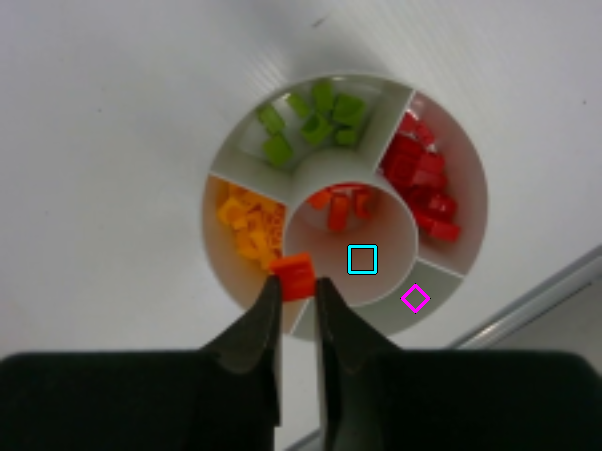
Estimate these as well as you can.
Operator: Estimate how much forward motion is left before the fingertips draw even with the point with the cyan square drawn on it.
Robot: 4.4 cm
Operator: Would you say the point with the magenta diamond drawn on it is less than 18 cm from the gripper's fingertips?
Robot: yes
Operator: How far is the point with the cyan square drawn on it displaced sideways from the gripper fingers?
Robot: 3.4 cm right
